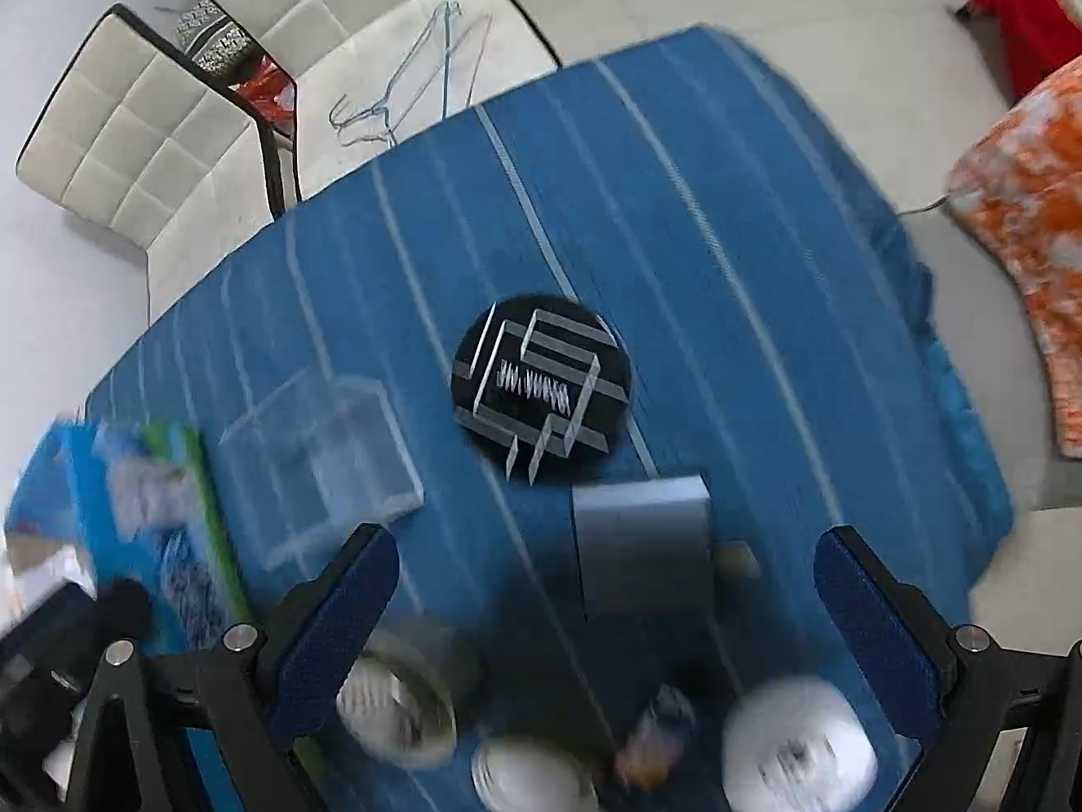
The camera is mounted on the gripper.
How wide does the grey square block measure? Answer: about 2.0 inches
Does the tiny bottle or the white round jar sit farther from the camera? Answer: the tiny bottle
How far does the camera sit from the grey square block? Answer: about 7.1 inches
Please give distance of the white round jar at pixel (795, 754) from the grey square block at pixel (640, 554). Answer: about 4.4 inches
